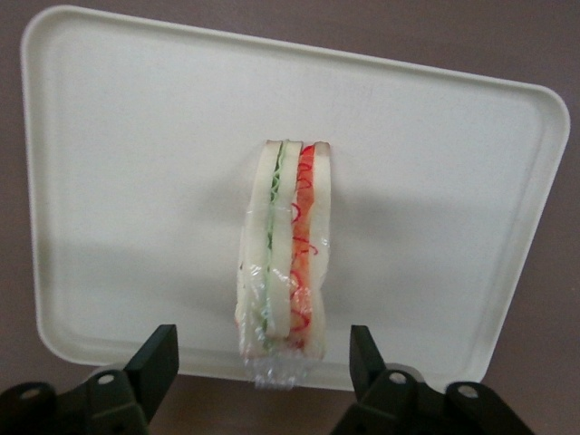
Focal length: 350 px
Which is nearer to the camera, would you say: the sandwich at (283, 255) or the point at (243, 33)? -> the sandwich at (283, 255)
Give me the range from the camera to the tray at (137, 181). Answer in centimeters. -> Estimated at 25.3 centimetres.
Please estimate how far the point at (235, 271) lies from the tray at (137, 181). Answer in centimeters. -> approx 9.8 centimetres
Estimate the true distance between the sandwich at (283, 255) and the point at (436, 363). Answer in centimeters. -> I get 20.4 centimetres.
